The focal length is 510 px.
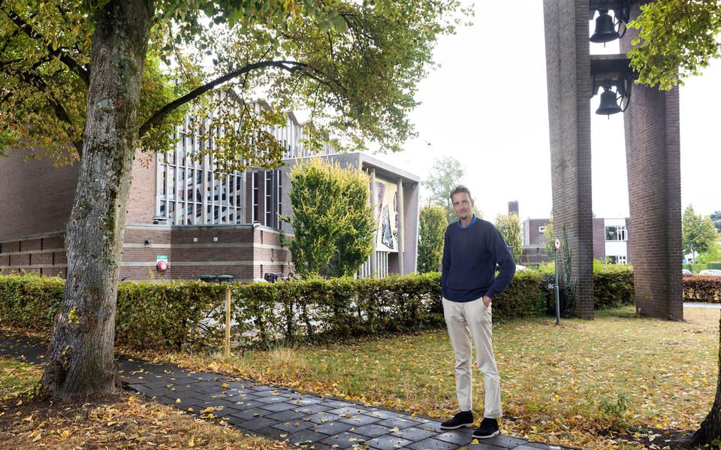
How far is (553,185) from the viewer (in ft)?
52.1

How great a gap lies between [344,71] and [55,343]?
684 centimetres

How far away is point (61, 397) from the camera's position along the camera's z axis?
17.9ft

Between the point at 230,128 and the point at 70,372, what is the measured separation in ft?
21.8

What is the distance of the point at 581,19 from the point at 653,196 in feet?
18.1

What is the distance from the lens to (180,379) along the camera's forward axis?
6551 mm

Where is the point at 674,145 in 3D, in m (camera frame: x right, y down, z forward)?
(8.77, -2.23, 14.14)

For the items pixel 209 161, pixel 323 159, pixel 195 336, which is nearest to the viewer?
pixel 195 336

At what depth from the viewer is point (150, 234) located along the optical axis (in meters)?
28.7

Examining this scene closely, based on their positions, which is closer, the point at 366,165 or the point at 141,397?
the point at 141,397

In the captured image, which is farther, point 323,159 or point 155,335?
point 323,159

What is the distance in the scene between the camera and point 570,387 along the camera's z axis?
6.19 meters

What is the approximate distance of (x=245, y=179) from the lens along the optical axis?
153 feet

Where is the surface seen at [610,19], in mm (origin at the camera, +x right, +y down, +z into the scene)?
(7120, -5829, 14367)

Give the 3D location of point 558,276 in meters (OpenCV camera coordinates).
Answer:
(6.08, 1.59, 15.52)

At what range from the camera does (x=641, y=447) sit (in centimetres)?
401

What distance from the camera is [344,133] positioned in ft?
38.2

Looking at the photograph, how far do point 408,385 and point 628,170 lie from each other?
1290 centimetres

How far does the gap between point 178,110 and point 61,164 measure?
3673mm

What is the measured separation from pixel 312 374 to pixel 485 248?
3.54m

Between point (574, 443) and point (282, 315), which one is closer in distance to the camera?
point (574, 443)

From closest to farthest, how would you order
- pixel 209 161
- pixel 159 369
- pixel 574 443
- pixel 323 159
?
pixel 574 443 → pixel 159 369 → pixel 323 159 → pixel 209 161

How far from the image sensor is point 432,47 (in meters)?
11.1
